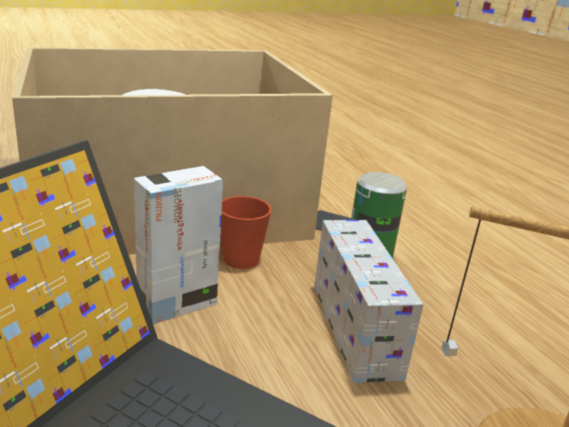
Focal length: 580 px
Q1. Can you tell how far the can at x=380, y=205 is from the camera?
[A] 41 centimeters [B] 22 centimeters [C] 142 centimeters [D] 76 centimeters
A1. D

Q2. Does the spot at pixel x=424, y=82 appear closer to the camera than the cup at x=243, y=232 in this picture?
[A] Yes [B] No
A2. B

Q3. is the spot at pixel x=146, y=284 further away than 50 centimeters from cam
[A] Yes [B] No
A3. A

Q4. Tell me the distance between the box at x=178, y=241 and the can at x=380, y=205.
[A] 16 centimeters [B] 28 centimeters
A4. B

